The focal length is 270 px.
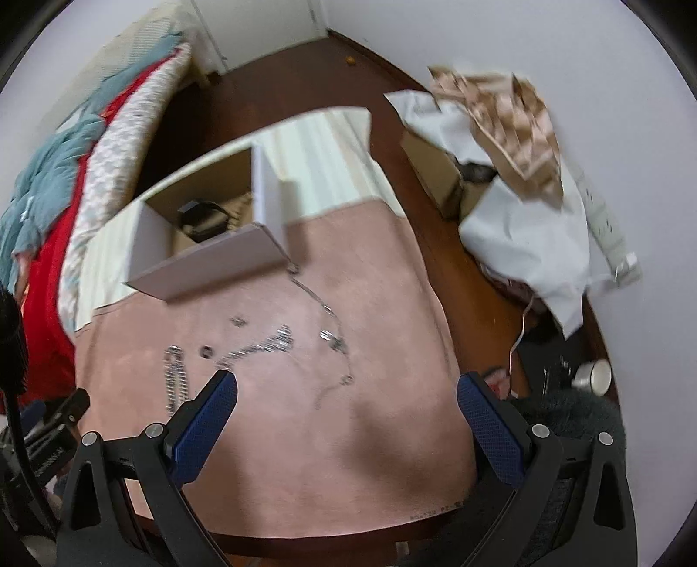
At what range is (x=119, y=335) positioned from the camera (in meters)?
0.28

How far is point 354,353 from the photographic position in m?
0.23

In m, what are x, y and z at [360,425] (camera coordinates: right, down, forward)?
(0.012, 0.111, 0.214)

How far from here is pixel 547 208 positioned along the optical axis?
48.8 cm

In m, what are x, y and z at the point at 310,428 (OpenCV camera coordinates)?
(-0.032, 0.118, 0.218)

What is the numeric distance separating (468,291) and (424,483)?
581 mm

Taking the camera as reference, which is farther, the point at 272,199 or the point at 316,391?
the point at 272,199

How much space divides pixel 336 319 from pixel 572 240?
602 mm

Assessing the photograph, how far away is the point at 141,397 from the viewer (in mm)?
249

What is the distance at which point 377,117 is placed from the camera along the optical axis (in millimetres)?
953

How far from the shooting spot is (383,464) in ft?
0.65

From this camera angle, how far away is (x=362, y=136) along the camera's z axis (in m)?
0.37

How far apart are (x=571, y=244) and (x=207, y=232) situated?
0.72 meters

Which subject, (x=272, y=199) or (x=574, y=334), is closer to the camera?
(x=272, y=199)

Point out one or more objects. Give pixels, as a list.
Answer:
- power strip (610, 227)
- thin necklace (337, 344)
- cup (595, 375)
- bracelet (262, 345)

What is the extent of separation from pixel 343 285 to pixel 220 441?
204 millimetres

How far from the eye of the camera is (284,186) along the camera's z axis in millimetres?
307
